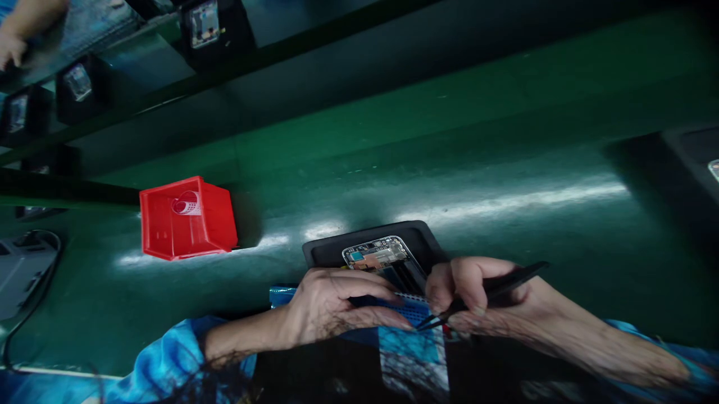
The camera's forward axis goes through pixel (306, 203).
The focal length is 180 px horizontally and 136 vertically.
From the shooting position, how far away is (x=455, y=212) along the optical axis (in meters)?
0.220

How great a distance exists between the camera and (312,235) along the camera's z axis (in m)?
0.259

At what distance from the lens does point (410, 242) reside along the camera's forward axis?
0.212m

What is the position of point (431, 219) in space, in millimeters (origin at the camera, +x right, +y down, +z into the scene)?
(159, 27, 225)

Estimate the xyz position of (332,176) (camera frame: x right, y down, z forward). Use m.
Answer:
(0.040, -0.054, 0.267)

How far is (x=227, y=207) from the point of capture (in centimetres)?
28.8

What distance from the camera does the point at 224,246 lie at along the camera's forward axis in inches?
9.58

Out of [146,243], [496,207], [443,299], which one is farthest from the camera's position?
[146,243]

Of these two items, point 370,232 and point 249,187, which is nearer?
point 370,232

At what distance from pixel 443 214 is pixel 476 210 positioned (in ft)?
0.120

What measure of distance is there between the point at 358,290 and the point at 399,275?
0.080 m

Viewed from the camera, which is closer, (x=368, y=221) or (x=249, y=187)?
(x=368, y=221)

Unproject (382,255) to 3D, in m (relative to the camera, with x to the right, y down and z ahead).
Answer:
(0.093, 0.084, 0.215)

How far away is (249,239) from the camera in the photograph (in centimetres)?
28.5

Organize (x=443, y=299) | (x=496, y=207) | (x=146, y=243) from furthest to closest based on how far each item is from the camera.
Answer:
(x=146, y=243) → (x=496, y=207) → (x=443, y=299)

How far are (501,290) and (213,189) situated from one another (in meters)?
0.327

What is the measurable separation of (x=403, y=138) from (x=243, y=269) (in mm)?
350

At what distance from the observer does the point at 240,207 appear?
0.982 feet

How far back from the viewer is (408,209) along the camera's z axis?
0.234m

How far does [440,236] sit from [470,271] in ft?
0.321

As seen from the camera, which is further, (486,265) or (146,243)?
(146,243)

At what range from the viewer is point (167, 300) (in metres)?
0.294

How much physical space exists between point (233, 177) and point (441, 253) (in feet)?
1.110
